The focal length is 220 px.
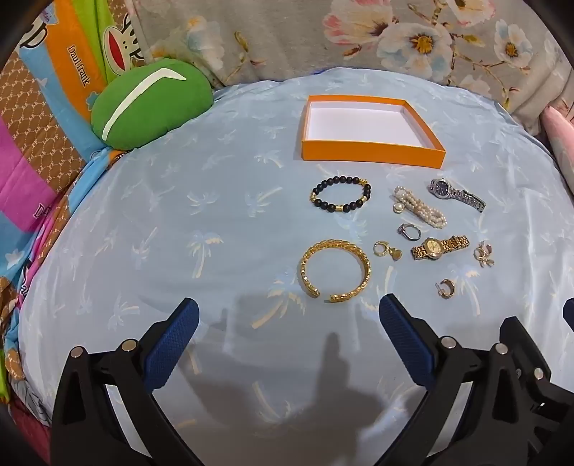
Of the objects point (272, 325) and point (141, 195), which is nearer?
point (272, 325)

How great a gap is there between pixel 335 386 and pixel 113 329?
0.222 meters

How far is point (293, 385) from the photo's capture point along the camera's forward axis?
0.429 feet

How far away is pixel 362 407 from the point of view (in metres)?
0.112

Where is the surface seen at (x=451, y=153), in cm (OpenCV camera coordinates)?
(28.1, -13.6, 28.1)

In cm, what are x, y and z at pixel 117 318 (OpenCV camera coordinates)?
(-18.2, 9.2, 17.2)

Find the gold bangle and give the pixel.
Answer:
(335,269)

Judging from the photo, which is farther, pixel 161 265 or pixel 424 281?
pixel 161 265

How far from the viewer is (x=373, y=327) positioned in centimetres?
15.0

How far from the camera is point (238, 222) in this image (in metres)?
0.236

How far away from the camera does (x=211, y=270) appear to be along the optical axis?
0.660 ft

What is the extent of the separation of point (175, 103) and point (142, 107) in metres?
0.092

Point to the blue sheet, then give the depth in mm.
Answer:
[143, 214], 268 mm

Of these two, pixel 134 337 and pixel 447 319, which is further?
pixel 134 337

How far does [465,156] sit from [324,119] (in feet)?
0.895

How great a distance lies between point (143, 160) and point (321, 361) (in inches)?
19.06

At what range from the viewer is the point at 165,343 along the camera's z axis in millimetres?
72

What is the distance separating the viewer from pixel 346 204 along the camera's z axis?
234mm

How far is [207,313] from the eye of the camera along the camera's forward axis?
0.174m
